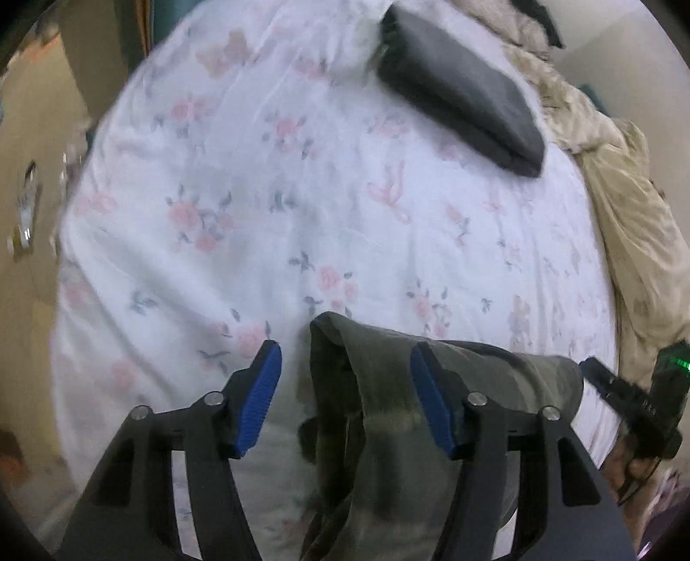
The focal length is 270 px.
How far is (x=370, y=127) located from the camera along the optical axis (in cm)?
23.2

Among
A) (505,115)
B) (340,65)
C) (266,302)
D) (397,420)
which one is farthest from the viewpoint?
(505,115)

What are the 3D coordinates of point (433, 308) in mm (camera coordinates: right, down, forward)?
(76, 24, 223)

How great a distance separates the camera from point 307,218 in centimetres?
19.1

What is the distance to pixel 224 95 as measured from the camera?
0.177 metres

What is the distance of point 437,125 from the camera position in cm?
27.5

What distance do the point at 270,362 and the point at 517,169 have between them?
40.9cm

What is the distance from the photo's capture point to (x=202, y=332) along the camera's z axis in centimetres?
14.6

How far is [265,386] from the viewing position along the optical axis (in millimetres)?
93

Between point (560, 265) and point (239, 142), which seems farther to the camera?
point (560, 265)

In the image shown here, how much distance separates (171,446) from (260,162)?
0.617 feet

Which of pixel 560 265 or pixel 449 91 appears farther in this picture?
pixel 560 265

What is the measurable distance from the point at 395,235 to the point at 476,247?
0.351 feet

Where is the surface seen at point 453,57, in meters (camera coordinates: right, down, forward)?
(0.143, -0.293, 0.240)

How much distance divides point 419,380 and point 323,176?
0.549 feet

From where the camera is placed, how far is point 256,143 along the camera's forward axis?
18.5 cm

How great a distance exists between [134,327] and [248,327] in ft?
0.252

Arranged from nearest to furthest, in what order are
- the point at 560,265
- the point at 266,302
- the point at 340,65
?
the point at 266,302
the point at 340,65
the point at 560,265

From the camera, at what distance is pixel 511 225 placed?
0.975 ft

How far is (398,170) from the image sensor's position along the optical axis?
23.5cm

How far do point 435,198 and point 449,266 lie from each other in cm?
7.0

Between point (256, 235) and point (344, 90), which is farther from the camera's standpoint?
point (344, 90)

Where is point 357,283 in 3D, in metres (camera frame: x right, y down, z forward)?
(0.009, 0.002, 0.197)
